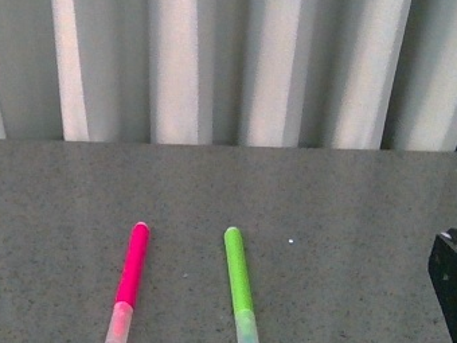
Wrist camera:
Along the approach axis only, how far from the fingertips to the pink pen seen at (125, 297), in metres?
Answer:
The fingertips would come level with the pink pen seen at (125, 297) after a forward move of 0.222 metres.
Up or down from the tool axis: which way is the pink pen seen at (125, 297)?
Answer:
In the gripper's own frame, the vertical direction toward the pink pen seen at (125, 297) is down.
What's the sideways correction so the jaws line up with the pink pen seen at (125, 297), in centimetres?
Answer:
With respect to the gripper tips, the lateral displacement of the pink pen seen at (125, 297) is 3.4 centimetres to the left.
